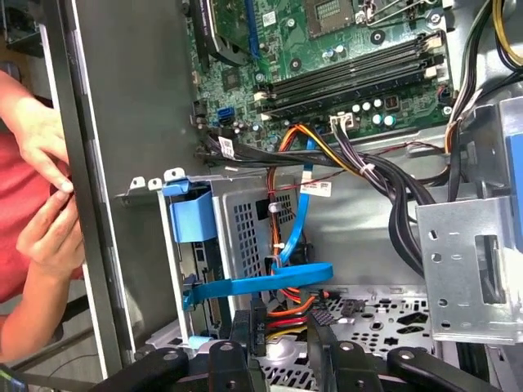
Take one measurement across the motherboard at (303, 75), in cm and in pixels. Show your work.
Actual size ≈ 24.8 cm
Opposite edges: (193, 75), (449, 75)
Apparent size = 449 - 193 = 256 px
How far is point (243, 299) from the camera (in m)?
0.22
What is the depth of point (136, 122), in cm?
26.9
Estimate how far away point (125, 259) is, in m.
0.24
